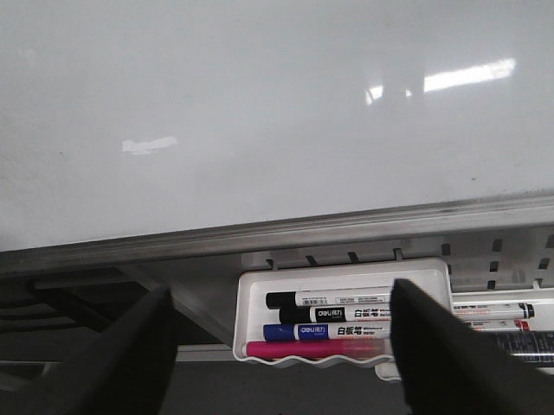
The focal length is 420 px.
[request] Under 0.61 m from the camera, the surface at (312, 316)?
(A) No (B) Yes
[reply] (B) Yes
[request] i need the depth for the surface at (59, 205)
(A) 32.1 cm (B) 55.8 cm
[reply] (A) 32.1 cm
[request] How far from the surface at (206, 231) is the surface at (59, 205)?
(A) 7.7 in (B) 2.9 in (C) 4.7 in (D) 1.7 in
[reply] (C) 4.7 in
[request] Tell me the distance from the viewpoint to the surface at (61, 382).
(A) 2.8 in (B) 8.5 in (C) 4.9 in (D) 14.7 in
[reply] (A) 2.8 in
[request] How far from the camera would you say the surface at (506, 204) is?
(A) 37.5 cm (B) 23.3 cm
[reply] (B) 23.3 cm
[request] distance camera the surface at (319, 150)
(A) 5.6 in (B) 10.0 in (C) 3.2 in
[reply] (B) 10.0 in
